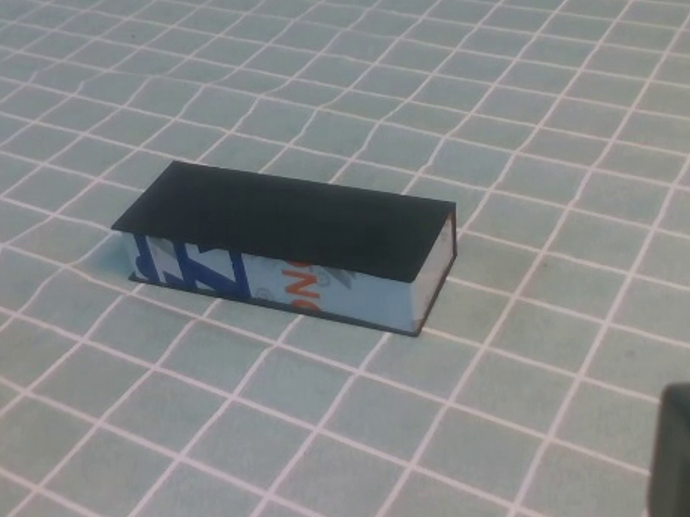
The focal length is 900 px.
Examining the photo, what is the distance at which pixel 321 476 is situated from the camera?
409 mm

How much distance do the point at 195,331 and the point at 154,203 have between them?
0.078 m

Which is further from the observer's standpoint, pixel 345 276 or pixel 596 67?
pixel 596 67

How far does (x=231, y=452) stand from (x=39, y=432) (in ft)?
0.328

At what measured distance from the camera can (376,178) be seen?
1.960 ft

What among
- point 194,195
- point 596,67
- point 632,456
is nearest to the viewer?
point 632,456

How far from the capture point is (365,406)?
1.440 ft

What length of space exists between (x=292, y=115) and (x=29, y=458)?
13.02 inches

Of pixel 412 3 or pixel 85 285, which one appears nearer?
pixel 85 285

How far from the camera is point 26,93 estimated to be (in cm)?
75.0

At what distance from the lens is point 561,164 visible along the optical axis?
58.5 cm

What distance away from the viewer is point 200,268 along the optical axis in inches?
19.53

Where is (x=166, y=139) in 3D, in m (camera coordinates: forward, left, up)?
(0.669, 0.130, 0.087)

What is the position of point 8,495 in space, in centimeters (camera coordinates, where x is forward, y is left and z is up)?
(42.4, 15.5, -10.9)

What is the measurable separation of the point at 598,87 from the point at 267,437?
1.249 feet

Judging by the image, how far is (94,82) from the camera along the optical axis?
0.754 metres

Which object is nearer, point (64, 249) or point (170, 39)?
point (64, 249)

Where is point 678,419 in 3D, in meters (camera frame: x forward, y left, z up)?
(0.108, -0.041, -0.020)

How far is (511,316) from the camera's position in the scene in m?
0.477

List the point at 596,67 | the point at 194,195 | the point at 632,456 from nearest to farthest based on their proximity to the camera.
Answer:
1. the point at 632,456
2. the point at 194,195
3. the point at 596,67

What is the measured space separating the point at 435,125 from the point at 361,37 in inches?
6.37

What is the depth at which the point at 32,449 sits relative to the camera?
1.456 ft

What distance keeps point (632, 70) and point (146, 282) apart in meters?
0.389
